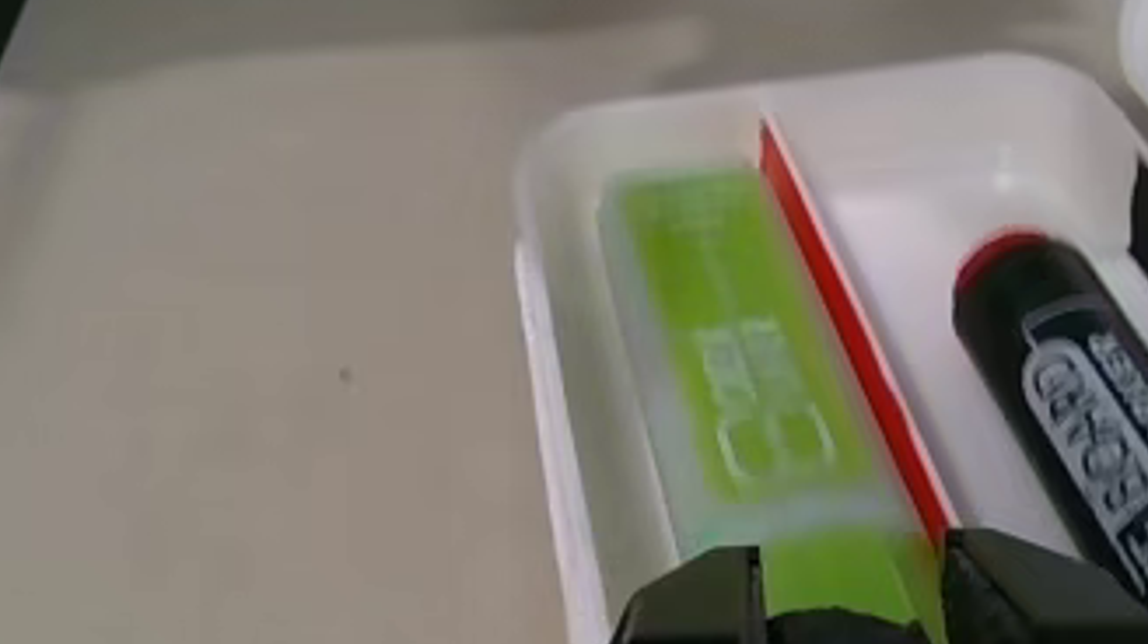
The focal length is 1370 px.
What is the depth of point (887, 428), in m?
0.16
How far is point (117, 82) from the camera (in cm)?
27.6
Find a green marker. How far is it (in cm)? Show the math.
Location: (771, 460)
Edge pixels: (659, 469), (850, 382)
Size in the image = √((850 − 659)² + (469 − 382)²) = 210 px
Actual size ≈ 2.5 cm
Depth = focal length × actual size / size in the image = 1370 × 2.5 / 210 = 16.3 cm
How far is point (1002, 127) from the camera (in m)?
0.22
